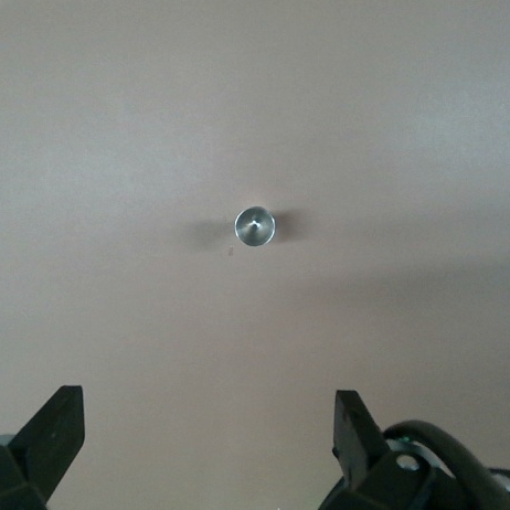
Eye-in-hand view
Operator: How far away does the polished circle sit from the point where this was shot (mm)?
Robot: 525mm.
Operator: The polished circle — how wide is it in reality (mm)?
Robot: Something like 51mm.
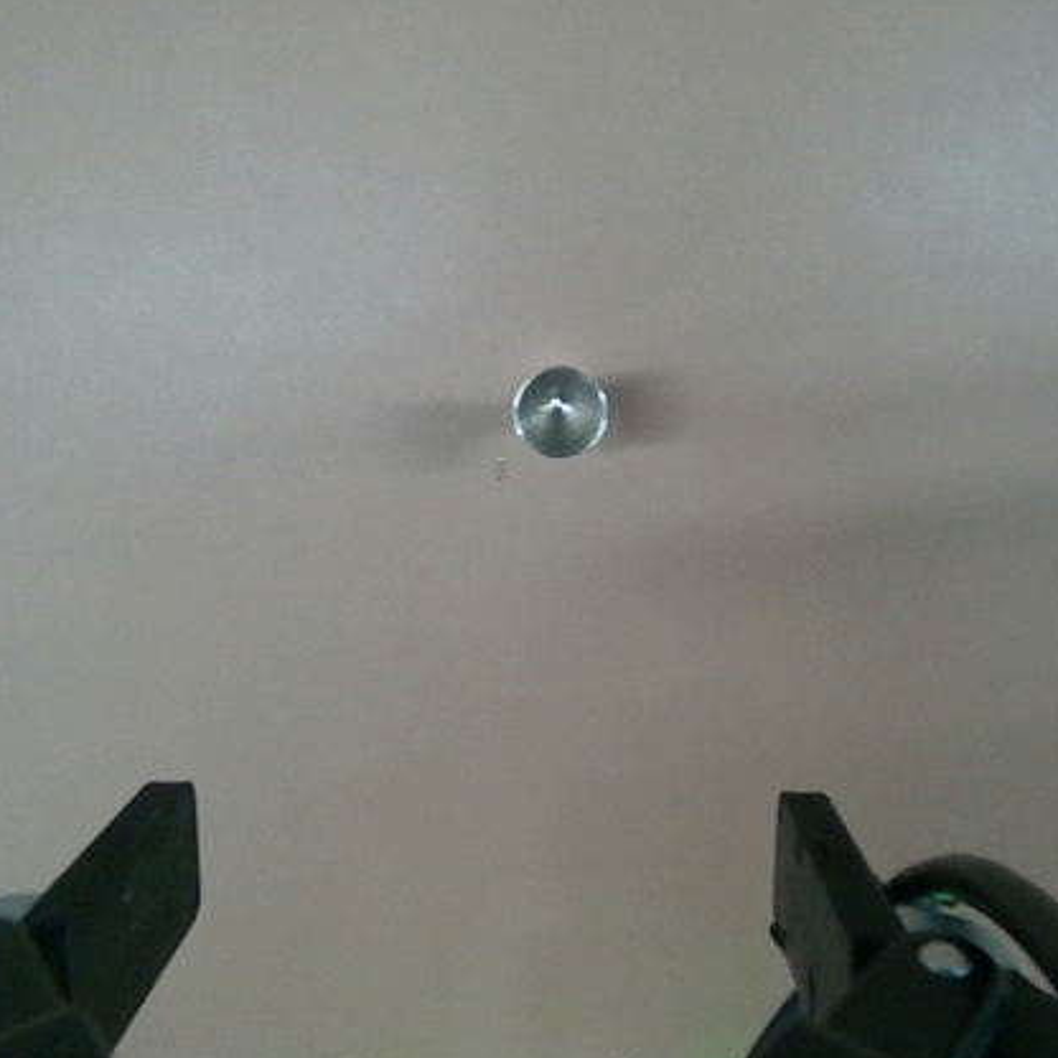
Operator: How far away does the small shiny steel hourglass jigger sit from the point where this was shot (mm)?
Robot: 522mm.
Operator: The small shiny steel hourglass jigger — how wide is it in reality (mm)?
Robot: Something like 50mm.
